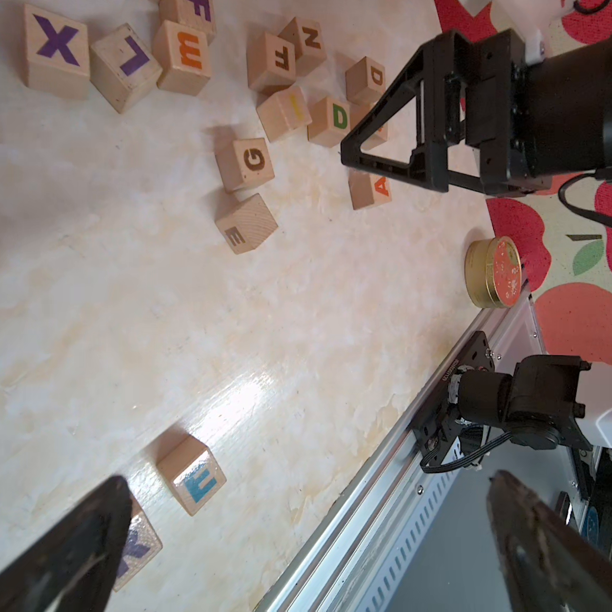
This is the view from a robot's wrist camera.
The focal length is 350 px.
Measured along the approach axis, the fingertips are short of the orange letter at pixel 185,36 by two hundred twenty millimetres.
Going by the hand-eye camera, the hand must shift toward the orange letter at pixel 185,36 up.
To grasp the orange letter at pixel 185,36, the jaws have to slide left.
